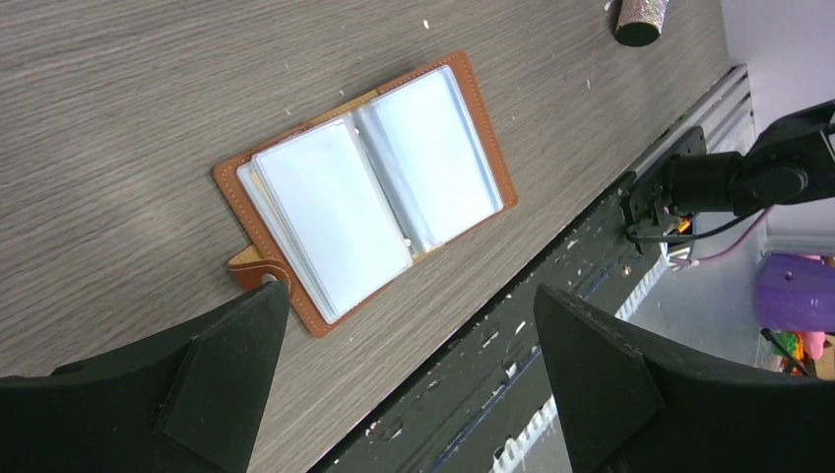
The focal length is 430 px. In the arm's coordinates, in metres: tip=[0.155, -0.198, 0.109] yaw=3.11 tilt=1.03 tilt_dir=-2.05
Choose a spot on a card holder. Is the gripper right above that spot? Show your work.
Card holder: at (404, 150)
Spot straight below the gripper: (309, 274)
Gap right in the image ≈ 0.053 m
Gap up in the image ≈ 0.070 m
Image right, in the arm's axes = (cos(yaw), sin(yaw)) = (cos(3.11), sin(3.11)) = (-1.000, 0.032)
Image up, in the arm's axes = (-sin(yaw), cos(yaw)) = (-0.032, -1.000)
Move = gap right × image right + gap up × image up = 0.053 × (-1.000, 0.032) + 0.070 × (-0.032, -1.000) = (-0.055, -0.068) m
New position = tip + move = (0.155, -0.198) + (-0.055, -0.068) = (0.100, -0.266) m
Length of the move = √((-0.055)² + (-0.068)²) = 0.087 m
Lined up (within 0.02 m)? 0.087 ≥ 0.02, so no
